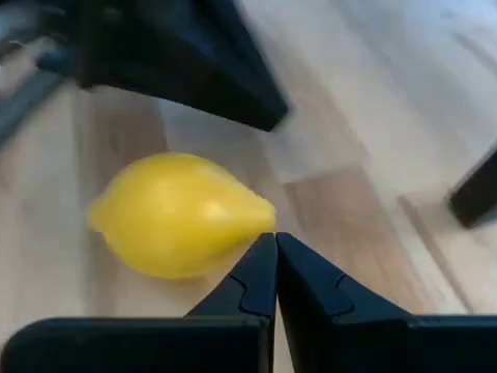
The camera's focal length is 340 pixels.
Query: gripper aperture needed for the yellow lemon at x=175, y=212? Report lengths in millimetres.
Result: About 46mm.
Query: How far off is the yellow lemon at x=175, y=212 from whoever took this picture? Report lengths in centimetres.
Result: About 11cm.
